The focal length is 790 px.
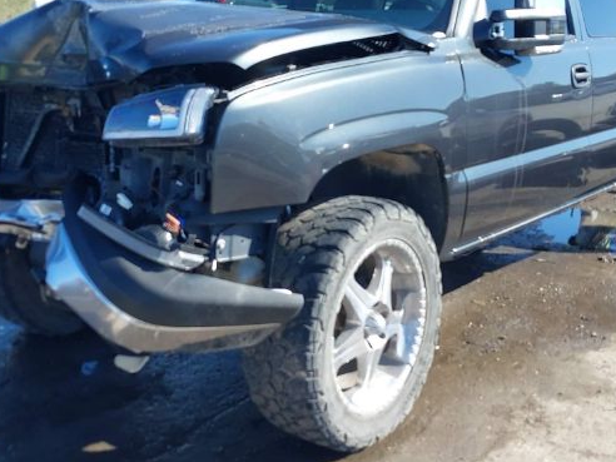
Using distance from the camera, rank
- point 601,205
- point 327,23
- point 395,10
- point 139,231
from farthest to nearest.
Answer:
1. point 601,205
2. point 395,10
3. point 327,23
4. point 139,231

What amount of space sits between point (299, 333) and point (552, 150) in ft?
6.40

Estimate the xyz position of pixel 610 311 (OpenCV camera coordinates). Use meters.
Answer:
(1.73, 0.46, 4.60)

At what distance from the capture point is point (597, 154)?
14.6ft

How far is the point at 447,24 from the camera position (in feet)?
11.1

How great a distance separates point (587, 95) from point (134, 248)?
283cm

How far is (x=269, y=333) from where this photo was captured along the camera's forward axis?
2621mm

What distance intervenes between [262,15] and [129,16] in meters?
0.56

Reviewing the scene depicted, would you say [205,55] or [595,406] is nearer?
[205,55]

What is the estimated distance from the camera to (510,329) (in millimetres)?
4291

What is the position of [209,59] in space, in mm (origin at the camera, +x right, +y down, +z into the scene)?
(-311, -542, 2461)

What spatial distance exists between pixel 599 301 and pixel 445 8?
7.29ft

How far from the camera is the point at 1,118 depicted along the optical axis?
3.14 meters

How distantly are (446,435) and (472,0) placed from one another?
1880 millimetres

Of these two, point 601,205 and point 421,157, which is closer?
point 421,157

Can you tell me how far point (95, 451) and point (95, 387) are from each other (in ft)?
1.82

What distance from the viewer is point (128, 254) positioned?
7.88ft

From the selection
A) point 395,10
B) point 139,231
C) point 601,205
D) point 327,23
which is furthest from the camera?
point 601,205

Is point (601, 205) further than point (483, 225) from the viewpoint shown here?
Yes

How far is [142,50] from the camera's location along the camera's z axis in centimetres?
251

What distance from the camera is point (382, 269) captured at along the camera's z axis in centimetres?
308

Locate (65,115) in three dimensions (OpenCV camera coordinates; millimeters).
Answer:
(-928, -441, 2983)

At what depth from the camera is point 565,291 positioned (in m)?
4.92
